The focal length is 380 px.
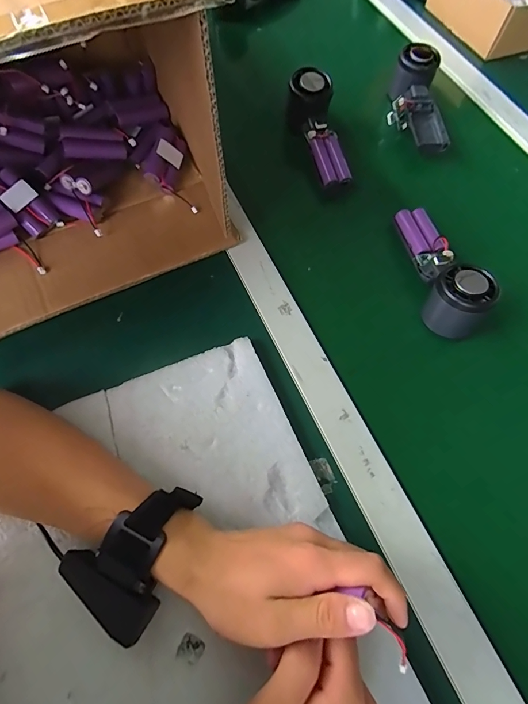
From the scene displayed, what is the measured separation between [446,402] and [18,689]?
585 mm

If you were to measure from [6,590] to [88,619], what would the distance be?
2.47 inches

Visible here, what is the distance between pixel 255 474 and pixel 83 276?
26.3cm

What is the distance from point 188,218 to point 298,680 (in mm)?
412

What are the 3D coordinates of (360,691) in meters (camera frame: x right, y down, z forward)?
(0.053, 0.185, 0.206)

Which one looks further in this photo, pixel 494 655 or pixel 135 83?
pixel 135 83

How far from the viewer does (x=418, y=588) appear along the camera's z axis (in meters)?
0.298

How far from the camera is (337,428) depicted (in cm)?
34.6

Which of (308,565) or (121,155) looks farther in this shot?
(121,155)

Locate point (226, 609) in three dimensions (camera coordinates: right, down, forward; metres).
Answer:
(-0.022, 0.149, 0.218)

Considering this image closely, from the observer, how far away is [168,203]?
0.439 metres

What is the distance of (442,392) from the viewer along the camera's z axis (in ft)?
1.978

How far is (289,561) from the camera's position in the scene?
22.3 cm

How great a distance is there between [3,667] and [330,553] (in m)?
0.232

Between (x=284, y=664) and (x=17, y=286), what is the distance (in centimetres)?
39.3

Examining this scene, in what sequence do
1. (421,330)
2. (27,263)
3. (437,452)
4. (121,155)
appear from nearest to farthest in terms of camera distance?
(27,263) → (121,155) → (437,452) → (421,330)

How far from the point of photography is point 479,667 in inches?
10.72

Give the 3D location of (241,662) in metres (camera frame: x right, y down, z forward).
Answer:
(-0.016, 0.222, 0.270)

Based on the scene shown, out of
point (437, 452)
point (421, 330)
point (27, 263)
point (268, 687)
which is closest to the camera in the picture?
point (268, 687)

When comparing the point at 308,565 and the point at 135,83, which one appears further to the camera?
the point at 135,83

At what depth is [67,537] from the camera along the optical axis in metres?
0.294

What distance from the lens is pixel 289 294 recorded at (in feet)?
1.327

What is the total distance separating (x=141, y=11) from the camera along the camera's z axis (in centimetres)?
21.4
